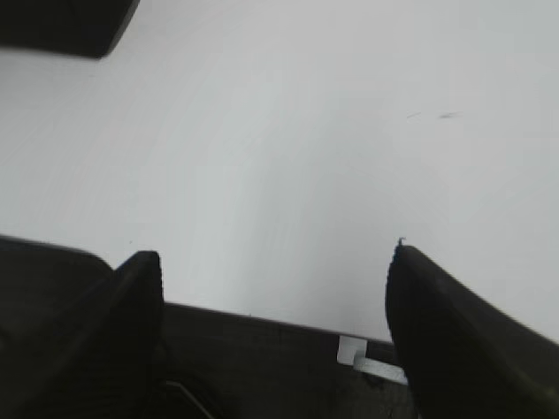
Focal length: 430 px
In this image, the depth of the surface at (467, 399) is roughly 79 mm.
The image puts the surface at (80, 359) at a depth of 74 mm.
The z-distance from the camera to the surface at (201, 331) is 946 mm.
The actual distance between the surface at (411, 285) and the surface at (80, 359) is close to 71 mm.
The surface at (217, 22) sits 366 mm from the camera.
